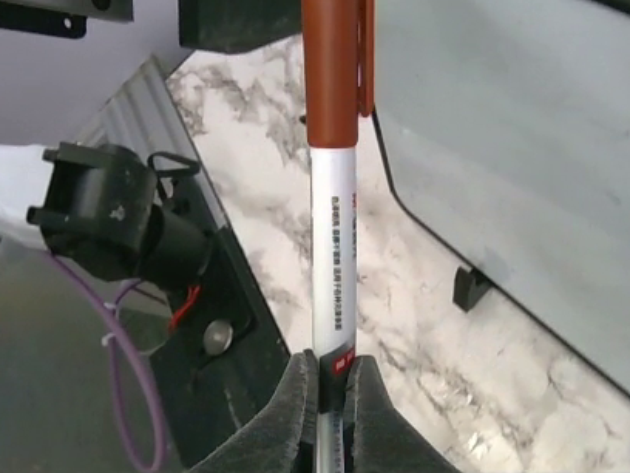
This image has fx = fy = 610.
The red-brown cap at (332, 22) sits 11.9 cm from the camera.
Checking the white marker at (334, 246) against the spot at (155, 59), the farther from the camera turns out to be the spot at (155, 59).
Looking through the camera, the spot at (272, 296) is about 49.0 cm away.
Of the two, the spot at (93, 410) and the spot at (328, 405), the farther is the spot at (93, 410).
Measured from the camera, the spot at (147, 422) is 51.2 cm away.
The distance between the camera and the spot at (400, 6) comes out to 28.3 cm.
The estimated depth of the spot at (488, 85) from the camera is 25.8 cm.
